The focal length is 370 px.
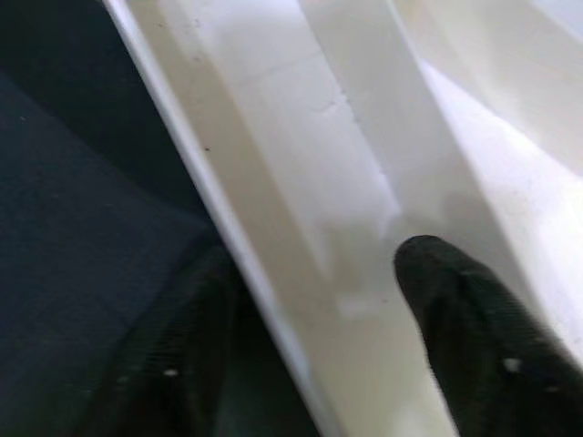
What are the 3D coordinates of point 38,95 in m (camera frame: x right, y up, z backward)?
(-0.072, 0.034, -0.105)

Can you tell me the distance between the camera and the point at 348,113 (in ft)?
0.43

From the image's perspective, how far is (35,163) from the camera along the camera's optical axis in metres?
0.10

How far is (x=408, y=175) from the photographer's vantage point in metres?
0.12

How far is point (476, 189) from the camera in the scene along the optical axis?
0.379ft

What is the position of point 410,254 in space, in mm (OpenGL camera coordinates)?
(32, -11, -101)

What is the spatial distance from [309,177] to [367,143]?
0.078 ft

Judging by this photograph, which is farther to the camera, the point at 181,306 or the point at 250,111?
the point at 250,111

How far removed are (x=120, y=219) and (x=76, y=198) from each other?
1.3cm

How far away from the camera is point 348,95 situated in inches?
5.15

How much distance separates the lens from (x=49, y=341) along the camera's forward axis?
0.295 feet

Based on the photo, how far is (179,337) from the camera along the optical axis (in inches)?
2.53

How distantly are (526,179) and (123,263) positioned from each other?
0.14 m

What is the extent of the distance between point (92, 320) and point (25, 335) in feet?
0.05

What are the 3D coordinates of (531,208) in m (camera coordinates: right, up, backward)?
(0.086, 0.002, -0.132)

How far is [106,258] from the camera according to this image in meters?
0.10

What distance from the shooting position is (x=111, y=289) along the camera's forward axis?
0.09m

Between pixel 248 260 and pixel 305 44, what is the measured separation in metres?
0.09

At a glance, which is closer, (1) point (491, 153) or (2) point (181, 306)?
(2) point (181, 306)

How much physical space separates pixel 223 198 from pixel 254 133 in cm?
3.0

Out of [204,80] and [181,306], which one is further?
[204,80]
